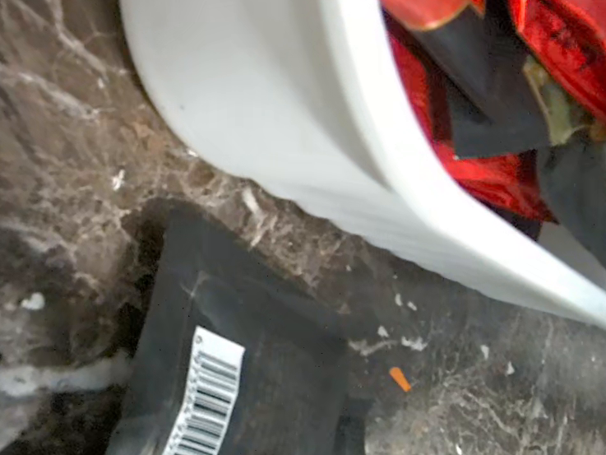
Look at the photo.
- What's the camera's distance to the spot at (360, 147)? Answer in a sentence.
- The spot at (360, 147) sits about 8.0 cm away.
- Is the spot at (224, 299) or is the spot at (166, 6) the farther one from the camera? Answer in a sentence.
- The spot at (224, 299) sits farther back.
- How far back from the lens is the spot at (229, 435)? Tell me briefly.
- About 12.7 cm.
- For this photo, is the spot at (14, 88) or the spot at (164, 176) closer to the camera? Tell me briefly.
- The spot at (14, 88), it seems.
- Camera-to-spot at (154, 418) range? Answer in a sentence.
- The spot at (154, 418) sits about 11.0 cm away.
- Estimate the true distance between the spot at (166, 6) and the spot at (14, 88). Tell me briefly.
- 3.3 cm
